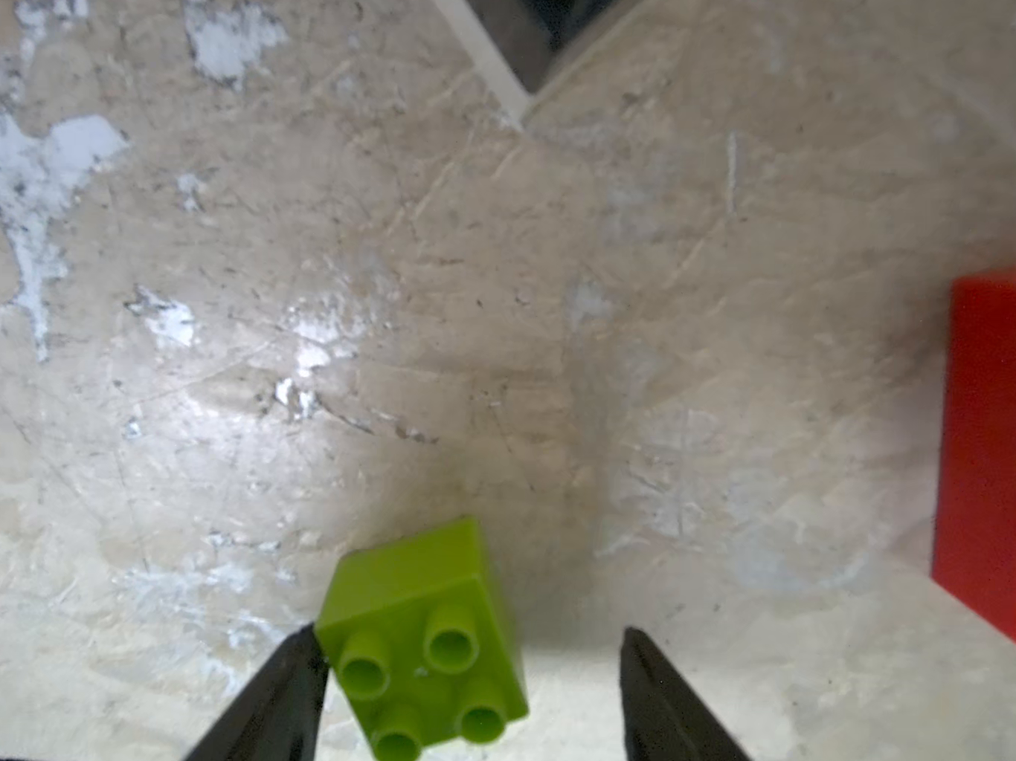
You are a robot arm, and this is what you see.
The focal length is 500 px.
**How wide is the loose lime brick, for grasping purposes? Tell me briefly.**
Around 3.1cm, I'd say.

